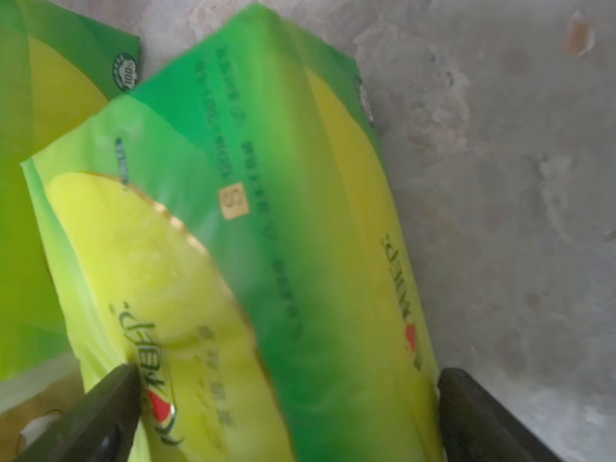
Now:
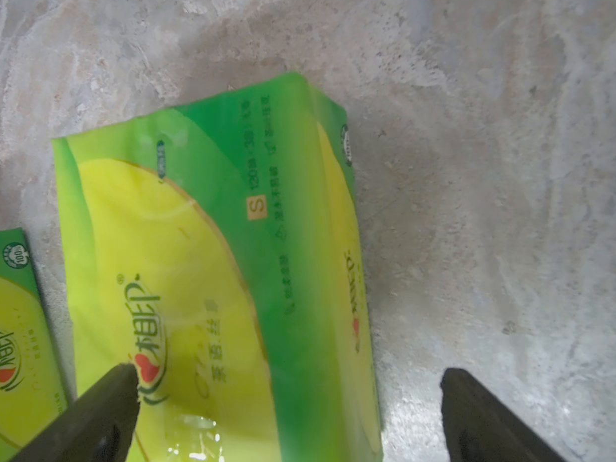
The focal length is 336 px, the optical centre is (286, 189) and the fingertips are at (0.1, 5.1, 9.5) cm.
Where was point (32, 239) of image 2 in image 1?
[146, 61]
